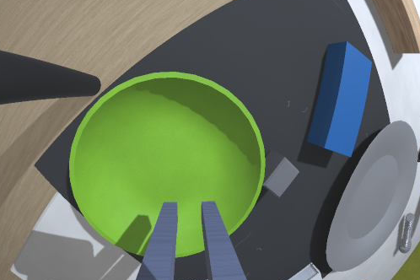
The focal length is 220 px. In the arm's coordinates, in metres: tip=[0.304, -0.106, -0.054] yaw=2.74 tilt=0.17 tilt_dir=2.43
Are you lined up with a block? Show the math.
Block: at (278, 172)
Going straight down, the gripper lands at: (180, 183)
Offset right in the picture: about 0.065 m
Offset up in the picture: about 0.008 m
Picture right, in the arm's axes = (cos(yaw), sin(yaw)) = (cos(2.74), sin(2.74)) = (-0.920, 0.391)
Picture up, in the arm's axes = (-sin(yaw), cos(yaw)) = (-0.391, -0.920)
Move = offset right * picture right + offset up * picture up = 0.065 * (-0.920, 0.391) + 0.008 * (-0.391, -0.920) = (-0.063, 0.018) m
New position = tip + move = (0.304, -0.106) + (-0.063, 0.018) = (0.241, -0.088) m
Distance to move = sqrt((-0.063)^2 + 0.018^2) = 0.066 m
Lined up (within 0.02 m)? 0.066 >= 0.02, so no
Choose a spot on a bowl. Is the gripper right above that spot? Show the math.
Bowl: at (165, 159)
Going straight down, the gripper lands at: (180, 183)
Offset right in the picture: about -0.008 m
Offset up in the picture: about 0.017 m
Picture right, in the arm's axes = (cos(yaw), sin(yaw)) = (cos(2.74), sin(2.74)) = (-0.920, 0.391)
Picture up, in the arm's axes = (-sin(yaw), cos(yaw)) = (-0.391, -0.920)
Move = offset right * picture right + offset up * picture up = -0.008 * (-0.920, 0.391) + 0.017 * (-0.391, -0.920) = (0.001, -0.019) m
New position = tip + move = (0.304, -0.106) + (0.001, -0.019) = (0.305, -0.125) m
Distance to move = sqrt(0.001^2 + (-0.019)^2) = 0.019 m
Lined up (within 0.02 m)? 0.019 < 0.02, so yes
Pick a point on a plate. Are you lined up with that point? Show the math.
Plate: at (374, 197)
Going straight down, the gripper lands at: (180, 183)
Offset right in the picture: about 0.239 m
Offset up in the picture: about -0.048 m
Picture right, in the arm's axes = (cos(yaw), sin(yaw)) = (cos(2.74), sin(2.74)) = (-0.920, 0.391)
Picture up, in the arm's axes = (-sin(yaw), cos(yaw)) = (-0.391, -0.920)
Move = offset right * picture right + offset up * picture up = 0.239 * (-0.920, 0.391) + (-0.048) * (-0.391, -0.920) = (-0.201, 0.138) m
New position = tip + move = (0.304, -0.106) + (-0.201, 0.138) = (0.103, 0.032) m
Distance to move = sqrt((-0.201)^2 + 0.138^2) = 0.244 m
Lined up (within 0.02 m)? 0.244 >= 0.02, so no
